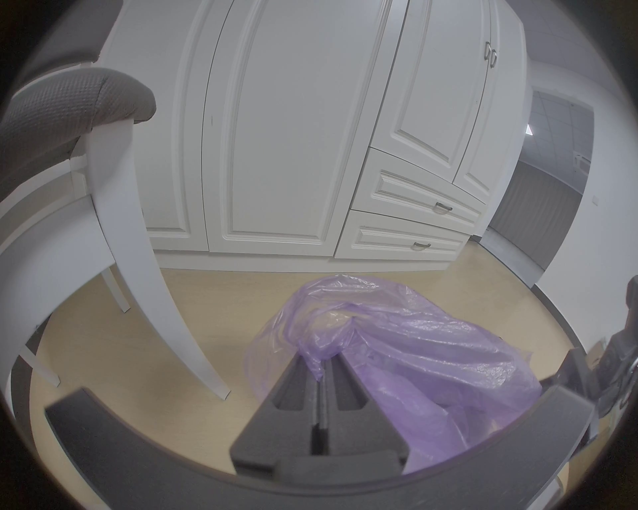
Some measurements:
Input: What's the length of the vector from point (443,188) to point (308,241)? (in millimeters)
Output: 531 millimeters.
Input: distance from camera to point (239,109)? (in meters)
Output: 0.277 meters.
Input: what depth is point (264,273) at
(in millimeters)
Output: 571 millimeters.
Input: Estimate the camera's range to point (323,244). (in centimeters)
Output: 55.8 centimeters.
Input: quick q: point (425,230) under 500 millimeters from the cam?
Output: No.
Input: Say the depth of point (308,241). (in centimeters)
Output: 53.7 centimeters.
